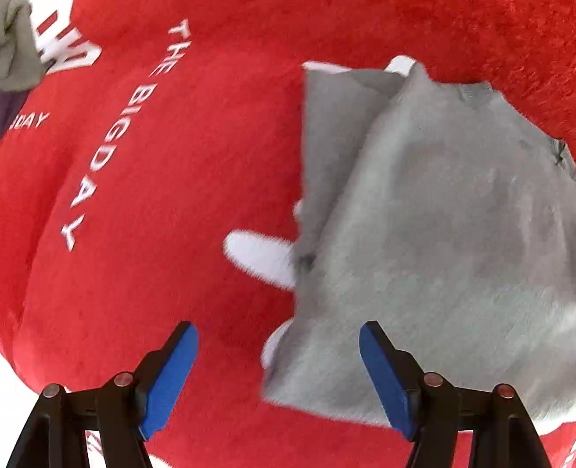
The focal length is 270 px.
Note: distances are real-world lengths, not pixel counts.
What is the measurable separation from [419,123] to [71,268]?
0.341 m

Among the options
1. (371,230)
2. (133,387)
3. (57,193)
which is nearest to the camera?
(133,387)

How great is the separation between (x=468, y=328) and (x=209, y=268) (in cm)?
18.2

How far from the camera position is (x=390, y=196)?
15.7cm

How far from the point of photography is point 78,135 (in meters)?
0.264

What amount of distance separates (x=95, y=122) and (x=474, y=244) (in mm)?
417

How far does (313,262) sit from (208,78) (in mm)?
238

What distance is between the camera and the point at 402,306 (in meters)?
0.136

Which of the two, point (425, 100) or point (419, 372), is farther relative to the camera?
point (425, 100)

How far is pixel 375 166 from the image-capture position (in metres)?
0.167

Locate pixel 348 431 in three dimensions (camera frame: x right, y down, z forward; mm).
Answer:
(46, 144, 157)

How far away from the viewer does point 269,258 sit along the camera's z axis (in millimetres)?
192

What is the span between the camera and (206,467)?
0.160 meters

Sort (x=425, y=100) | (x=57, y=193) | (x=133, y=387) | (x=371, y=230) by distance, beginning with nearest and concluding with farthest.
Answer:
(x=133, y=387)
(x=371, y=230)
(x=425, y=100)
(x=57, y=193)

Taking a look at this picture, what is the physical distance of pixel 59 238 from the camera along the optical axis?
217 mm

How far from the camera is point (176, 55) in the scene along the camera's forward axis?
0.274 meters

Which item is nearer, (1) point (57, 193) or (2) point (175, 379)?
(2) point (175, 379)

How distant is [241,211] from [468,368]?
19.3 cm

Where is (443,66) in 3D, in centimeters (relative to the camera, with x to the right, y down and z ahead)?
(15.9, -17.3, 20.3)

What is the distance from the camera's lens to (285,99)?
0.768 feet

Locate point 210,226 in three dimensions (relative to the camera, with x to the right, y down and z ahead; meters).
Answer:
(-0.060, -0.006, 0.204)

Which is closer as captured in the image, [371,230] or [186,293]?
[371,230]

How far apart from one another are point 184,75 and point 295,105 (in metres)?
0.148
